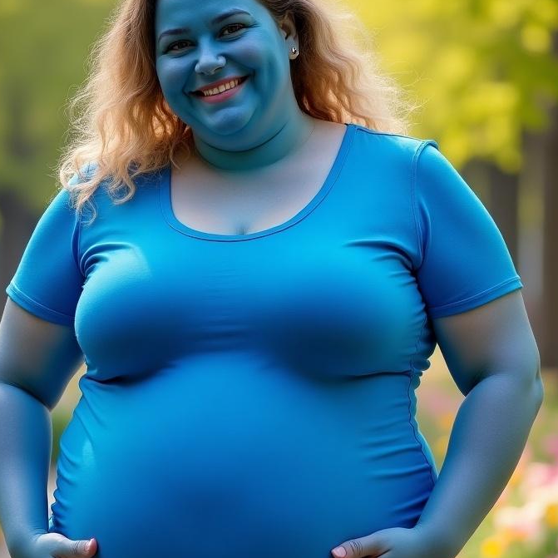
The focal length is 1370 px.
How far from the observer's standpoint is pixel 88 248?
2.36 meters

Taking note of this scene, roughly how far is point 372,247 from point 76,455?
632mm

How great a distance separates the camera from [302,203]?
2.27 m

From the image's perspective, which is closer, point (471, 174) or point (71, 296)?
point (71, 296)

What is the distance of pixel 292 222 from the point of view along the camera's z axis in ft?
7.25

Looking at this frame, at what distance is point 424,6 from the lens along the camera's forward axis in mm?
16196

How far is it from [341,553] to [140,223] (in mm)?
647

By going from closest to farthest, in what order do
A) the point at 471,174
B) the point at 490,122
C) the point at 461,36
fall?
the point at 490,122 < the point at 461,36 < the point at 471,174

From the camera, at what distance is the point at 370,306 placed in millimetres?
2122

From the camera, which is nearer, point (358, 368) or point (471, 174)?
point (358, 368)

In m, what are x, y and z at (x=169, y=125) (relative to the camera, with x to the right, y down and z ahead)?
(-0.20, -0.28, 2.51)

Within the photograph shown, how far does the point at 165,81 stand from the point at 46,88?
77.9 ft

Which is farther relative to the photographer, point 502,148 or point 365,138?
point 502,148

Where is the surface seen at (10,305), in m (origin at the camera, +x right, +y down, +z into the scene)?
(-0.48, 0.05, 2.43)

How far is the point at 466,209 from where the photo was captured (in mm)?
2238

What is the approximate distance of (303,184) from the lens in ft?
7.55

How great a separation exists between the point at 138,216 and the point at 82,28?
73.5ft

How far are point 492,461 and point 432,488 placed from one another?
0.42 feet

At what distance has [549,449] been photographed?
822 cm

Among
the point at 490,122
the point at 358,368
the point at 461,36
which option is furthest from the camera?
the point at 461,36

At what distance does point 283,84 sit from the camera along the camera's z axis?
7.73ft

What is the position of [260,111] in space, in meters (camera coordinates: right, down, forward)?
(-0.03, -0.28, 2.29)

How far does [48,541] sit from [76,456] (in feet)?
0.54
